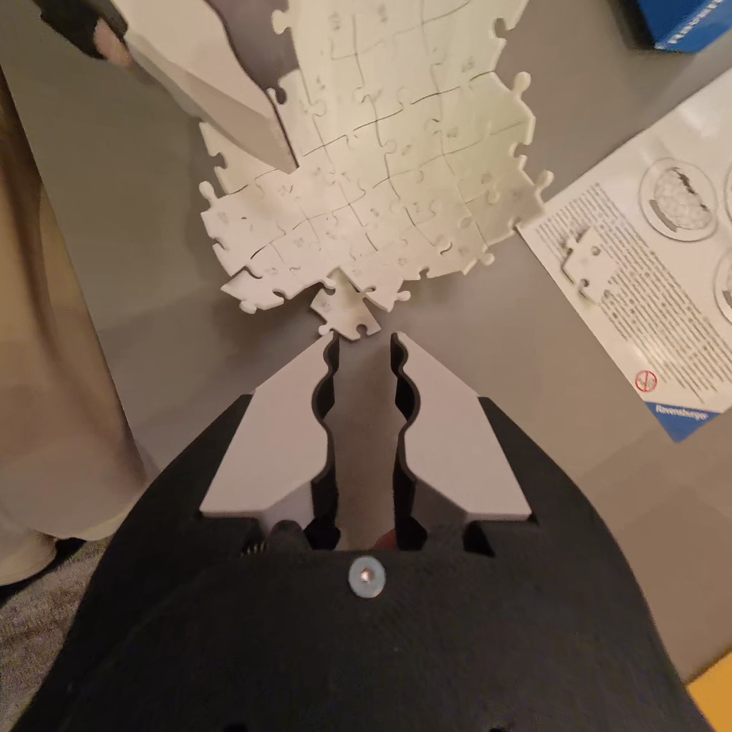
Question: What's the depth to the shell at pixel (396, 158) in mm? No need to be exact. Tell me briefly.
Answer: Approximately 147mm.

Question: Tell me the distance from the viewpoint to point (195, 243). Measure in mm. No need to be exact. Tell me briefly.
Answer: About 158mm.

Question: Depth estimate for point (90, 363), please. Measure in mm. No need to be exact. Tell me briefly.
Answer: It's 160mm away.

